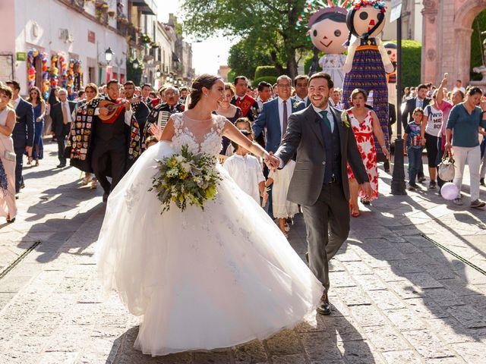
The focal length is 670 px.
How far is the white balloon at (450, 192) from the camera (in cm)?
1029.7
